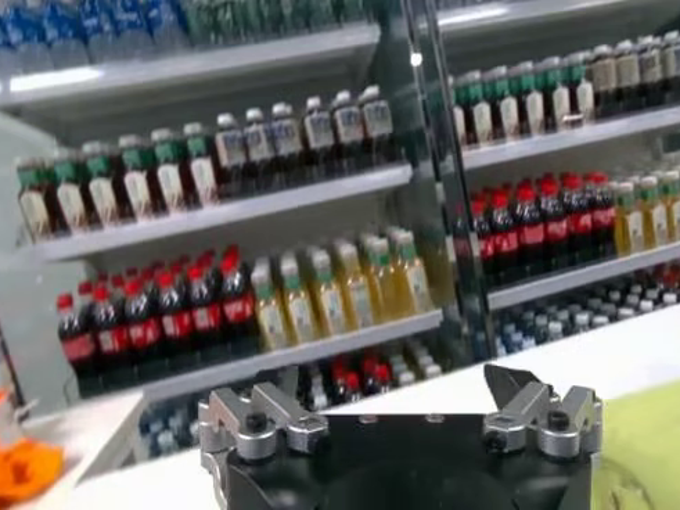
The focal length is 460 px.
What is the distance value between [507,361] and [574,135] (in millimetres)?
791

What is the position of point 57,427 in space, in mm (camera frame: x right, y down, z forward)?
(-447, 273, 739)

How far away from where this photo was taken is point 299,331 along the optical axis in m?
1.076

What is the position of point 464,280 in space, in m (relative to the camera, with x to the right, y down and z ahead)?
(0.287, 0.059, 1.034)

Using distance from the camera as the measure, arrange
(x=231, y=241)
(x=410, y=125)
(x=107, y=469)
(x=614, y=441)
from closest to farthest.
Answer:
(x=614, y=441)
(x=107, y=469)
(x=410, y=125)
(x=231, y=241)

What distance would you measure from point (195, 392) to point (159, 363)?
0.666ft

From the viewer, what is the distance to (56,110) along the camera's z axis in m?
1.155

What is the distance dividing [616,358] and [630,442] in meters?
0.188

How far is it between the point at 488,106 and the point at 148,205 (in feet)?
2.740

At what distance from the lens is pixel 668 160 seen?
1.388 meters

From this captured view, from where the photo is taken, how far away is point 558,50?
1404 mm

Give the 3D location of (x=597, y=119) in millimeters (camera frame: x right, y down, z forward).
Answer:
(682, -357, 1170)

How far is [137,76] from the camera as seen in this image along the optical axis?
1050 millimetres

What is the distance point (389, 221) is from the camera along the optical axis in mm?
1342

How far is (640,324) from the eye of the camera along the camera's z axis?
60.5 cm

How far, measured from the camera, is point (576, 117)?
45.58 inches

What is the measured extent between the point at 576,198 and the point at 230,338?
0.934 metres

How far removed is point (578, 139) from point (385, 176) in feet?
1.696

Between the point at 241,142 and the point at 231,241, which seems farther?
the point at 231,241

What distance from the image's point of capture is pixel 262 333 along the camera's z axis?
1.078m

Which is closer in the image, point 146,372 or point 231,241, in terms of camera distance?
point 146,372

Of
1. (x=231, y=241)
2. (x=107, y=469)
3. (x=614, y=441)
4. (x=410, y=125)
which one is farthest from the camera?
(x=231, y=241)

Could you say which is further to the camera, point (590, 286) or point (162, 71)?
point (590, 286)
